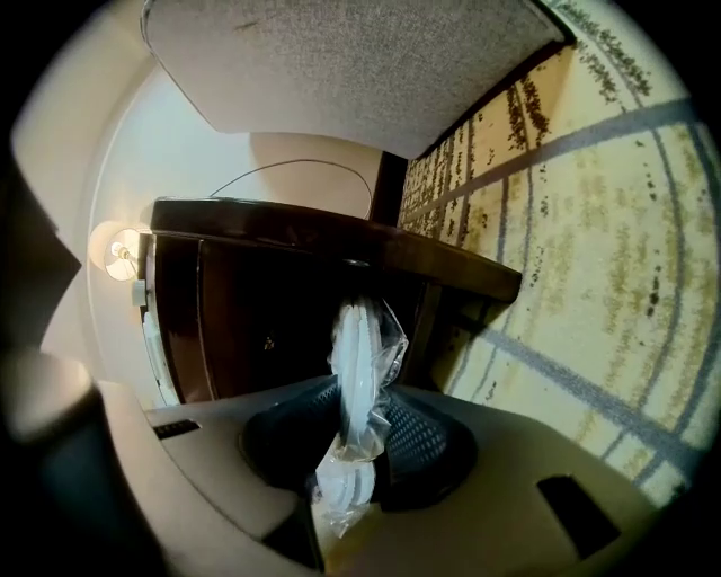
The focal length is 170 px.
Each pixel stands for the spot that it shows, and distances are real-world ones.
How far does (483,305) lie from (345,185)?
2.040 feet

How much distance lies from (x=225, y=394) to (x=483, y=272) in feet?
0.988

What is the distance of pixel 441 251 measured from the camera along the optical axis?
12.7cm

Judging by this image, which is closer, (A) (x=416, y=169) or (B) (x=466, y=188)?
(B) (x=466, y=188)

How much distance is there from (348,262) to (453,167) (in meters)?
0.355

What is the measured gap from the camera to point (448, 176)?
30.0 centimetres

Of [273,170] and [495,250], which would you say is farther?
[273,170]

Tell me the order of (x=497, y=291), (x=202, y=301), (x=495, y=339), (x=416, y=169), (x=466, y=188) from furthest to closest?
(x=416, y=169), (x=466, y=188), (x=495, y=339), (x=497, y=291), (x=202, y=301)

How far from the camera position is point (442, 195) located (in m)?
0.323

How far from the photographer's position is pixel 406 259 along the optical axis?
124 mm

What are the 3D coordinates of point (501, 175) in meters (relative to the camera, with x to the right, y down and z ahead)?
(0.197, -0.161, 0.167)

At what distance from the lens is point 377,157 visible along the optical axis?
580 millimetres

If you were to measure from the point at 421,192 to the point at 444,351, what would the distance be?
42.5 centimetres

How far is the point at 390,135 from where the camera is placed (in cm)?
36.2

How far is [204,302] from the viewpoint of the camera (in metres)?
0.116

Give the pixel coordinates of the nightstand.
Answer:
(283, 305)

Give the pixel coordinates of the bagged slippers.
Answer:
(357,373)

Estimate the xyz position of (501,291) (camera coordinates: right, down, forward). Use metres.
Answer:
(0.144, 0.000, 0.143)

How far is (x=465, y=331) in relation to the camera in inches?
8.32
